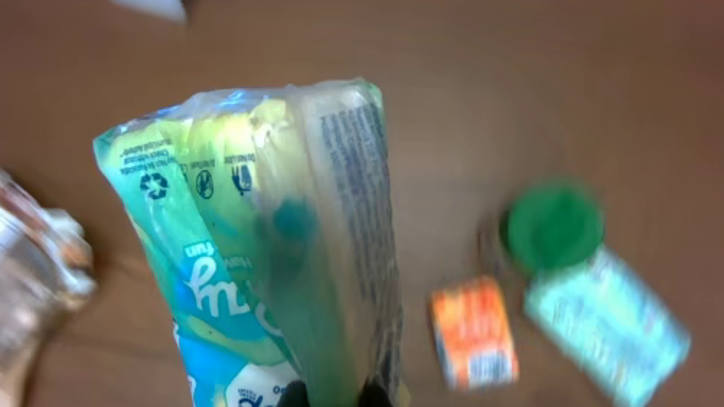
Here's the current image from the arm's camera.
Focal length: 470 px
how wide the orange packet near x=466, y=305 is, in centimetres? Approximately 5.6 cm.
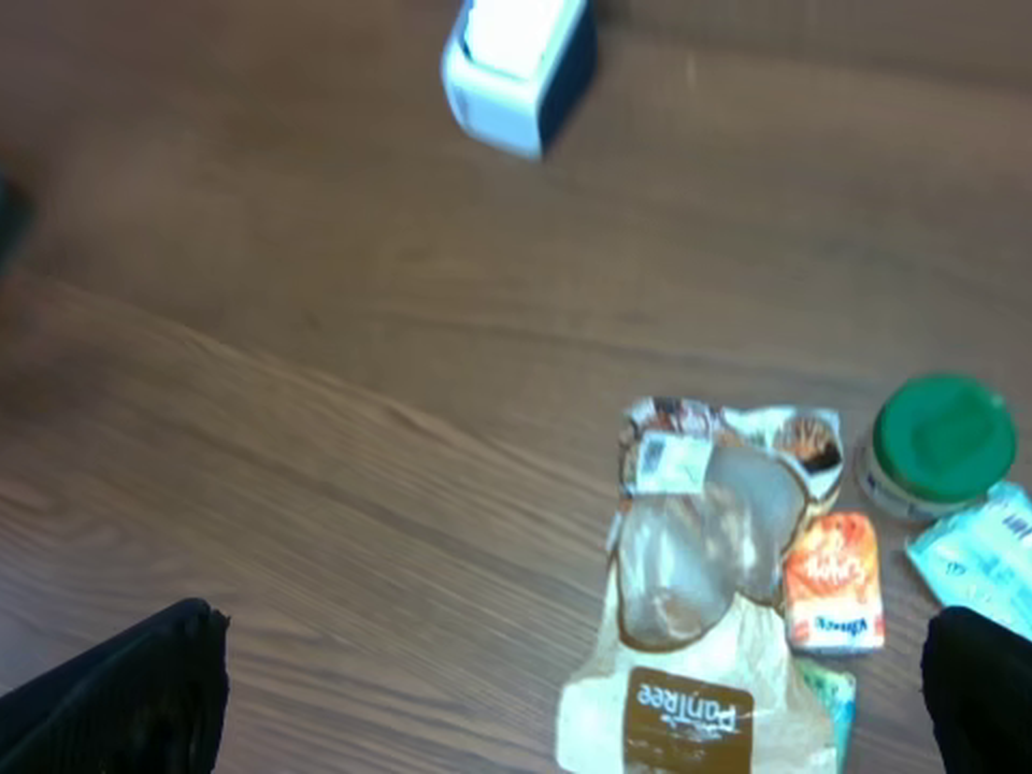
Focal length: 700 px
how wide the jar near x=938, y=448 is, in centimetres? Approximately 6.3 cm.
